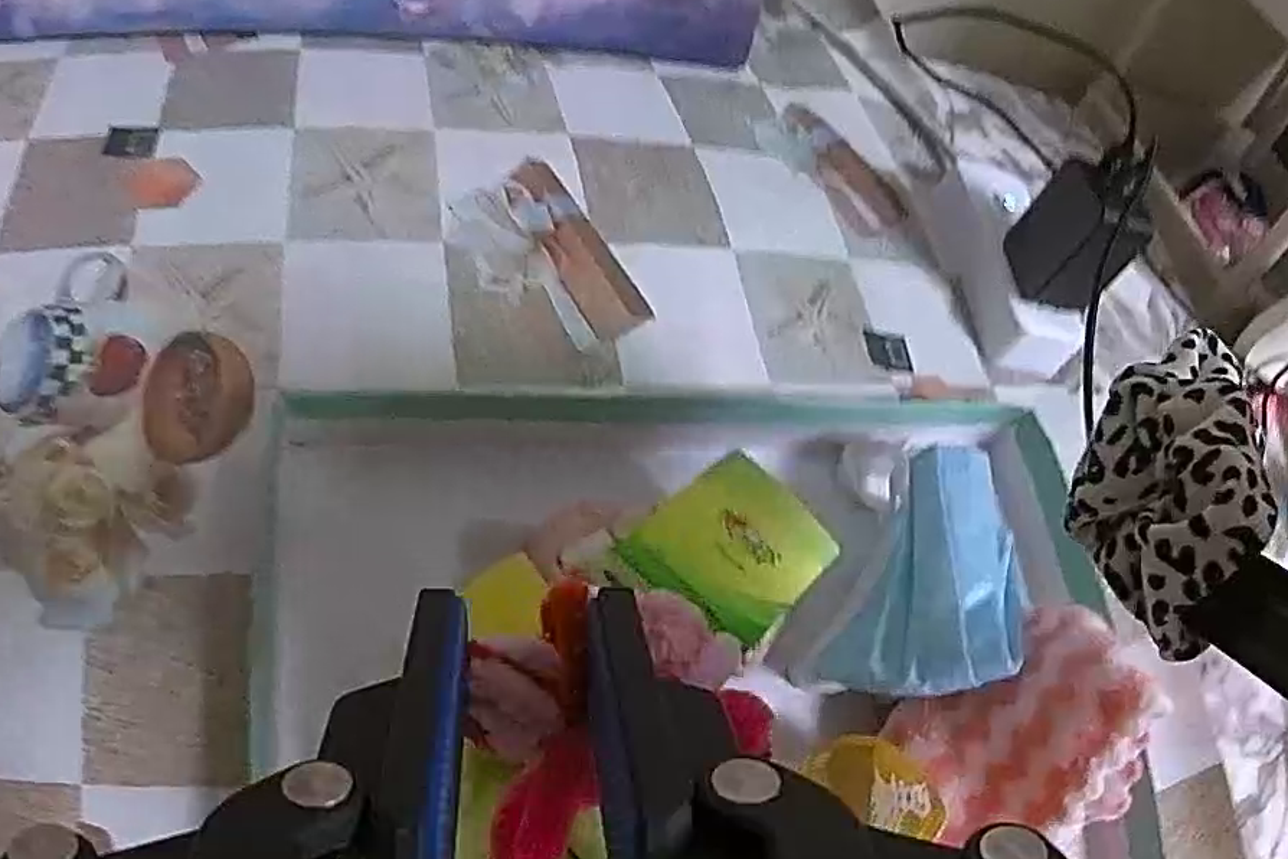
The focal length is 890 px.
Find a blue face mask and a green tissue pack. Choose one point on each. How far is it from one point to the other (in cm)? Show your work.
Blue face mask: pixel (931, 597), depth ≈ 23.6 cm
Green tissue pack: pixel (729, 546), depth ≈ 24.1 cm
Difference across the image ≈ 6.5 cm
Depth difference = 24.1 - 23.6 = 0.5 cm
Distance = √(difference across the image² + depth difference²) = √(6.5² + 0.5²) = 6.5 cm
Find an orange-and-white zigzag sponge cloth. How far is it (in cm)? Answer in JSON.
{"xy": [1082, 719], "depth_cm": 19.9}
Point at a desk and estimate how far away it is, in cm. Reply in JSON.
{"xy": [376, 251], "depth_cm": 34.1}
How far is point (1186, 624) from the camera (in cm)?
12.2
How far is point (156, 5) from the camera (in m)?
0.390
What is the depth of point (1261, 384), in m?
0.413
